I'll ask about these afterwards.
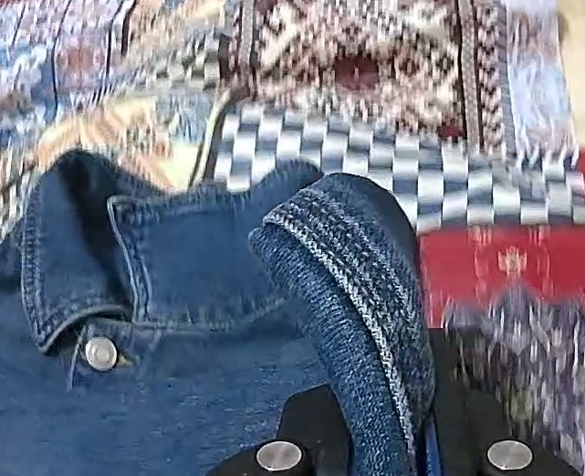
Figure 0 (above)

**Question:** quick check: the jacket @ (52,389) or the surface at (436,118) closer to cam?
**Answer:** the jacket @ (52,389)

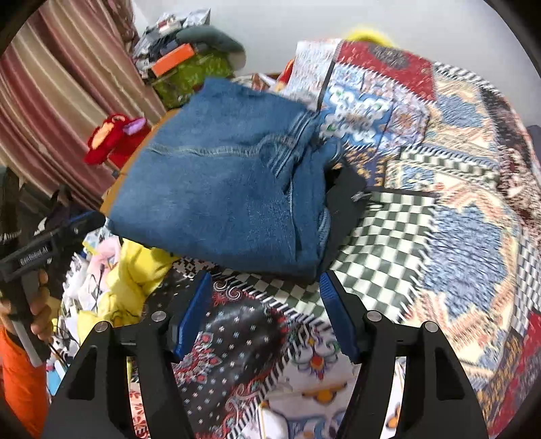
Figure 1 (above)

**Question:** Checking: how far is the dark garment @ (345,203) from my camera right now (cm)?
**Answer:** 17.8 cm

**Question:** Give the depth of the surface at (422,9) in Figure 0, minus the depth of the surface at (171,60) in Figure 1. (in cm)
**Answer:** -46.3 cm

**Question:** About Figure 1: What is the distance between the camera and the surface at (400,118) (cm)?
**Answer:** 27.9 cm

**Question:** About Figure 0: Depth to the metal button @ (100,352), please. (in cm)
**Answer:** 21.7 cm

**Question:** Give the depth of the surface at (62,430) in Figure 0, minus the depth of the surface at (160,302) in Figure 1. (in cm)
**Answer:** -4.9 cm

